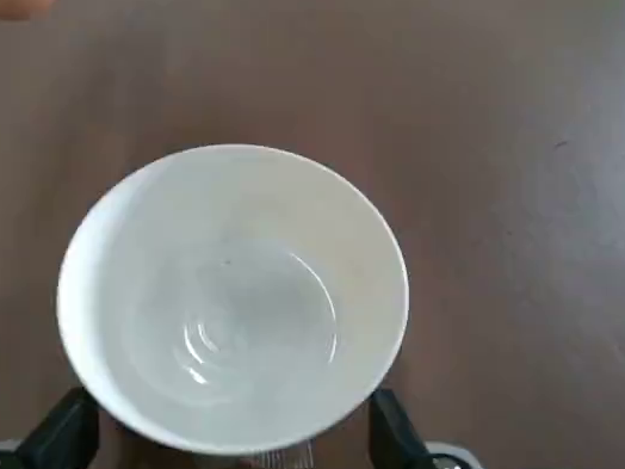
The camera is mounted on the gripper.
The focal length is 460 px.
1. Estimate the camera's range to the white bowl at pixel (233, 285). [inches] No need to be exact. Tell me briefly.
The white bowl at pixel (233, 285) appears at a camera distance of 7 in.
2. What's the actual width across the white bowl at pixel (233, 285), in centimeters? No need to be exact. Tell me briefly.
Measured across, the white bowl at pixel (233, 285) comes to 11 cm.
